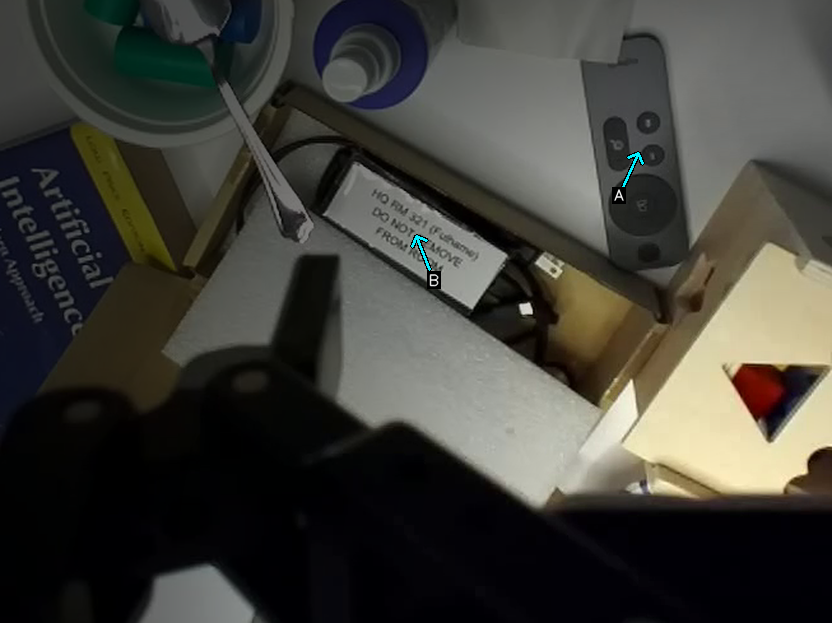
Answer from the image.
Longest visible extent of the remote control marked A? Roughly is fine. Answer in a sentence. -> I make the remote control marked A about 135mm.
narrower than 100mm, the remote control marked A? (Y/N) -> Y
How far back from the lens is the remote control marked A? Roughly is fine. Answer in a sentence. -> The camera is 535mm from the remote control marked A.
